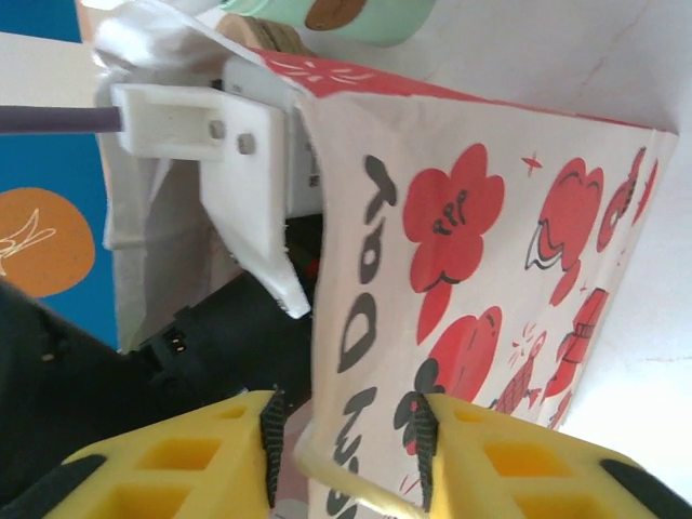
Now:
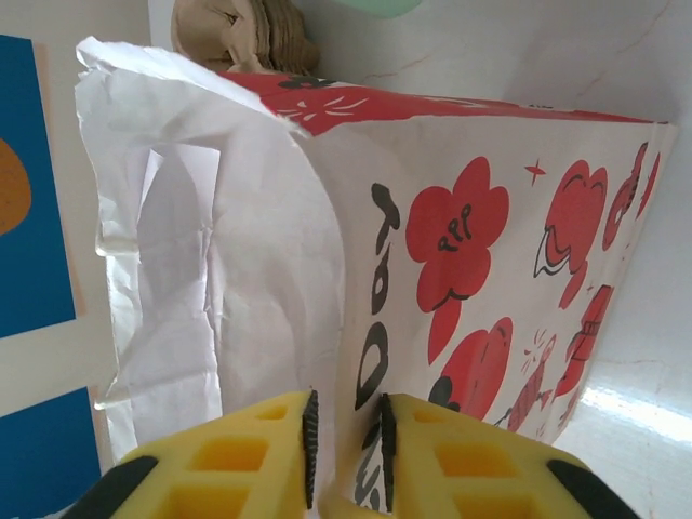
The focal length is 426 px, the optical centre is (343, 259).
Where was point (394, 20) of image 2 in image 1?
[398, 46]
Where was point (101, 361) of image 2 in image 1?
hidden
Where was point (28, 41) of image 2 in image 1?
hidden
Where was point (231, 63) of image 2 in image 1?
hidden
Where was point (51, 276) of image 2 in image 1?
[112, 324]
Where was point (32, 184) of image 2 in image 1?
[95, 240]
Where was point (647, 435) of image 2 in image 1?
out of view
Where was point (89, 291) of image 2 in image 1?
hidden
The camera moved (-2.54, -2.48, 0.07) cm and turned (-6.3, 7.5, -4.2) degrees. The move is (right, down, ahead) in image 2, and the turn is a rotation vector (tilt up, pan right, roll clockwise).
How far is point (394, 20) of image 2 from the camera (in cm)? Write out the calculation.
Match in image 1: (398, 46)
Lens distortion: small
With the camera's turn undone = (398, 46) rotated by (6.3, -7.5, 4.2) degrees = (362, -10)
Parallax in x = 362 - 394 = -32 px
Pixels from centre = 362 - 343 = 19 px
Depth = (focal length · move right - pixels from centre · move ahead) / parallax = (426 · (-2.54) - 19 · 0.07) / (-32) = (-1082.04 - 1.33) / (-32) = -1083.37 / (-32) = 33.9 cm
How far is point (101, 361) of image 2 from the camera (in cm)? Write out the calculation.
Match in image 1: hidden, so can't triangulate
Estimated depth ≈ 72.7 cm
